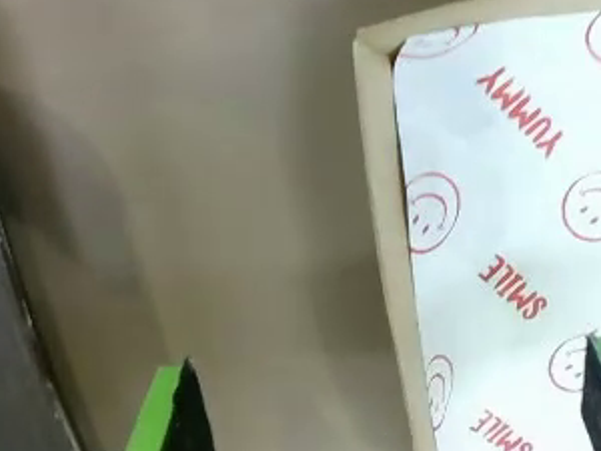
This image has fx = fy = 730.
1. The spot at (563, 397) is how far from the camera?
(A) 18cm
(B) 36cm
A
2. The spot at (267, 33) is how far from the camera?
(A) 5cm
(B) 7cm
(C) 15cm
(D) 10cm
C
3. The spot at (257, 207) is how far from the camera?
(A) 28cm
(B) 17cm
B
